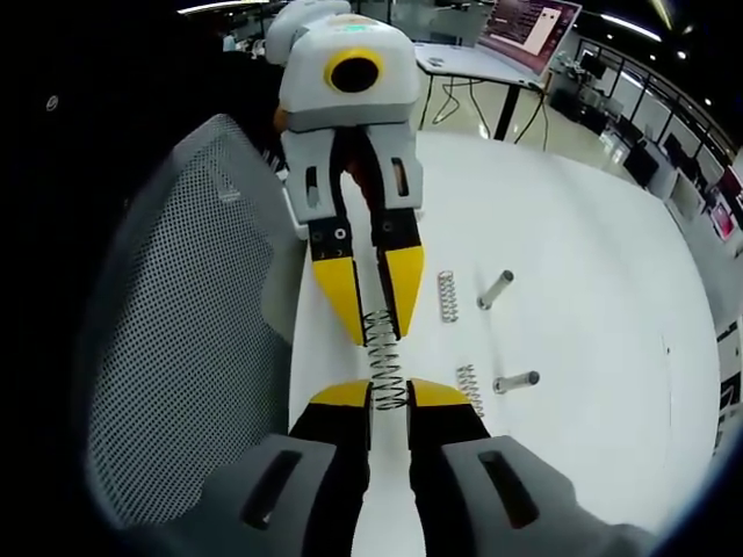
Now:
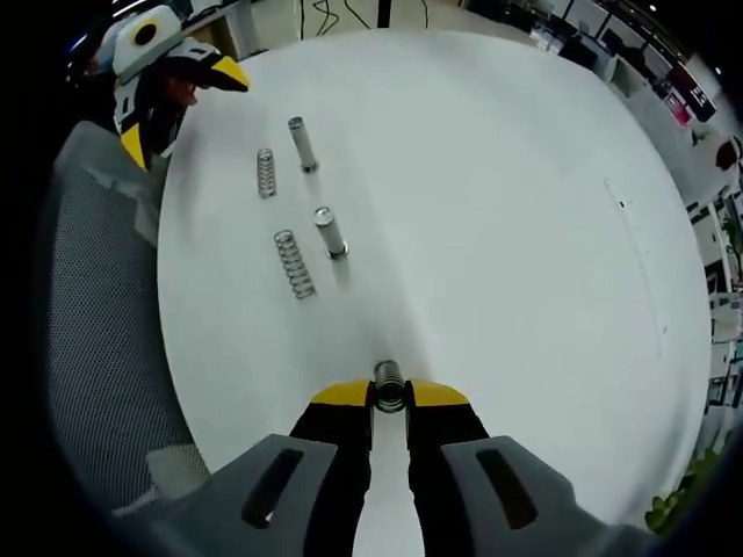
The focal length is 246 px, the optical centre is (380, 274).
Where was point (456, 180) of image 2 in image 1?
[577, 339]
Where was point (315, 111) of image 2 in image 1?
[483, 239]
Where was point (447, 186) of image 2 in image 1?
[571, 344]
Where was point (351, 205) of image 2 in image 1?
[513, 350]
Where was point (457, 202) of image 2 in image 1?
[575, 358]
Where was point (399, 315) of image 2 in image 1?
[528, 439]
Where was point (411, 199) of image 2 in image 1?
[550, 352]
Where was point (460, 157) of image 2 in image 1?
[581, 318]
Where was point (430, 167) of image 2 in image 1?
[563, 325]
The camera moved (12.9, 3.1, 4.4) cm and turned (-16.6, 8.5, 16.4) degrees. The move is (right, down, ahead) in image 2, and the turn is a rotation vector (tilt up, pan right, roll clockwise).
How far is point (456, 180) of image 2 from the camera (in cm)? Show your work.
Match in image 1: (577, 339)
Lens distortion: too large to triangulate
Depth by eye ≈ 20.3 cm
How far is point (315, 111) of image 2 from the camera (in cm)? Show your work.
Match in image 1: (483, 239)
Lens distortion: too large to triangulate
Depth by eye ≈ 22.3 cm
